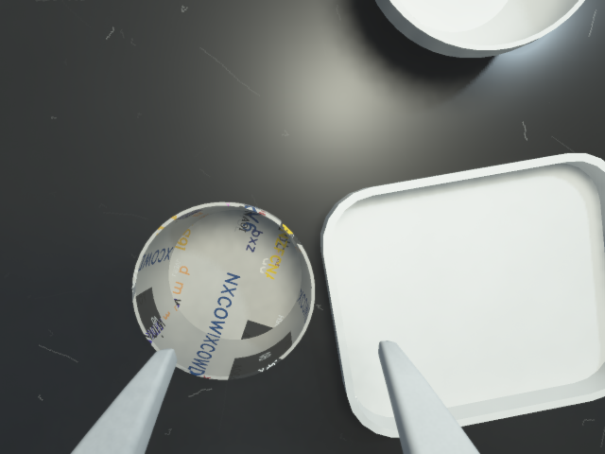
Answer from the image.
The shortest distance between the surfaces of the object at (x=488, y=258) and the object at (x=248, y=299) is 9 mm.
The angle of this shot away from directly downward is 6°.
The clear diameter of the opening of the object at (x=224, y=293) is 81 mm.
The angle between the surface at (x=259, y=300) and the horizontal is 0°.
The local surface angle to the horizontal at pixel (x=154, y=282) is 84°.
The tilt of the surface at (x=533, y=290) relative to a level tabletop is 0°.
